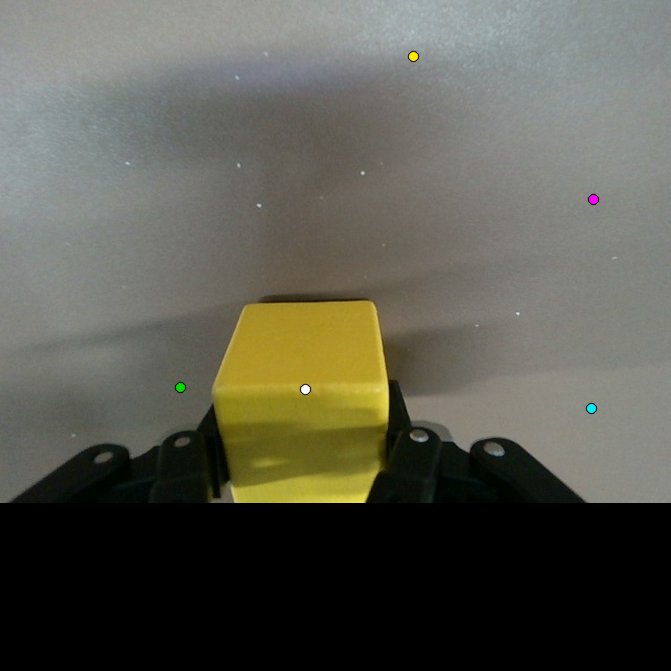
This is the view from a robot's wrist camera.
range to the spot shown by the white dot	113 millimetres
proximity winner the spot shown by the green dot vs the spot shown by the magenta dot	the spot shown by the magenta dot
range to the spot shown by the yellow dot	127 millimetres
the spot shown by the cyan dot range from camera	173 millimetres
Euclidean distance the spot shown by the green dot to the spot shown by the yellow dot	165 millimetres
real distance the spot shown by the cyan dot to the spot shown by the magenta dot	94 millimetres
